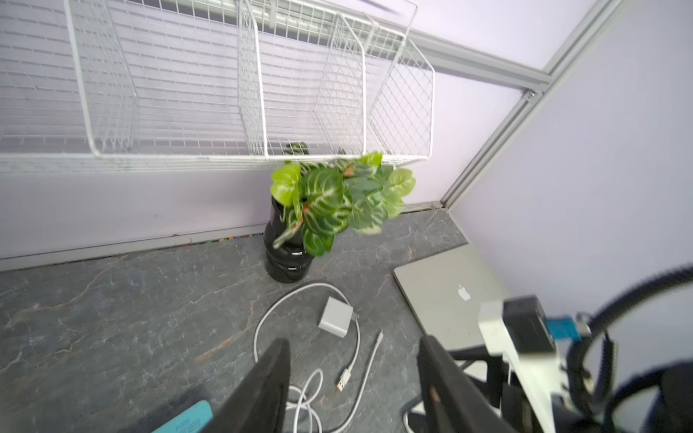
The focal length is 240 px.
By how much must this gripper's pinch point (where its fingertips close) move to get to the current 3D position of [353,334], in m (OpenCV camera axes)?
(0.008, 0.162, 0.362)

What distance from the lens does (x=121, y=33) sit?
267 mm

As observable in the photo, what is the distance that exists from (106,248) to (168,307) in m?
0.153

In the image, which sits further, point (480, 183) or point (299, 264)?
point (480, 183)

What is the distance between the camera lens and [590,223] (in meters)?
0.532

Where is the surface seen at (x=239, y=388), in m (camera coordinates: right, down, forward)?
(-0.032, 0.048, 0.071)

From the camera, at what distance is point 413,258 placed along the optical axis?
62.3 cm

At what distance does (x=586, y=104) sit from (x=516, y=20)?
24.4 centimetres

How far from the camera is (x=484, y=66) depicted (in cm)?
47.8

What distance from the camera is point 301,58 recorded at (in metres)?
0.360

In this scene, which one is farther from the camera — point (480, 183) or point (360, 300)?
point (480, 183)

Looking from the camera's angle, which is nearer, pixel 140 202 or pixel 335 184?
pixel 335 184

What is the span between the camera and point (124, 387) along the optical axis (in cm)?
32.2

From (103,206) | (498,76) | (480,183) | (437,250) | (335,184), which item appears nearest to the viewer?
(335,184)

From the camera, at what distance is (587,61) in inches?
20.47

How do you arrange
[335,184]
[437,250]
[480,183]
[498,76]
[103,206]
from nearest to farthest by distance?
[335,184]
[103,206]
[498,76]
[437,250]
[480,183]

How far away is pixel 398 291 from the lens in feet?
1.795

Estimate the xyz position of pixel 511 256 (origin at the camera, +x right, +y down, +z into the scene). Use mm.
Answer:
(445, 109, 666)

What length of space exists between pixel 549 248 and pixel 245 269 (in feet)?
2.306

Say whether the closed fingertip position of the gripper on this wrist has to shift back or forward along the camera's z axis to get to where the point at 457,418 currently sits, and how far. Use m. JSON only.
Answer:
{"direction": "back", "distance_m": 0.038}

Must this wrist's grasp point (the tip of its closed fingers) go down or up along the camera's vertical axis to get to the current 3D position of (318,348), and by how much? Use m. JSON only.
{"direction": "down", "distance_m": 0.170}

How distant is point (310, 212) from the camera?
0.896 ft

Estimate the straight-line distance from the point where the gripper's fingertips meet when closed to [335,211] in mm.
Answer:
181

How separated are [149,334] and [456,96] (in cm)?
69.1

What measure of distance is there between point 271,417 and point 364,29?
0.400m

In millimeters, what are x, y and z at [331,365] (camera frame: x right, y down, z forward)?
(-29, 242, 414)

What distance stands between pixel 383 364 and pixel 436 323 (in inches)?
5.75
